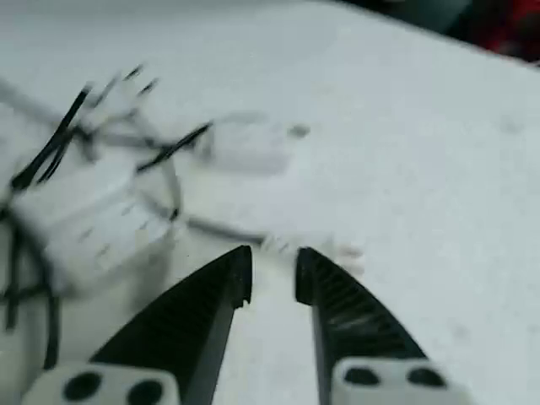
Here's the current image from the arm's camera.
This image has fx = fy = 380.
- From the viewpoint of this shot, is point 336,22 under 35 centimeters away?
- Yes.
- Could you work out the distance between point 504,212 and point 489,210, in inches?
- Approximately 0.3 inches.
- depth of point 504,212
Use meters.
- Approximately 0.199 meters.
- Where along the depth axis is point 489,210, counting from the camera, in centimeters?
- Approximately 19.9 centimeters.
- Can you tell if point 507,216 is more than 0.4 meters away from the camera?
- No.
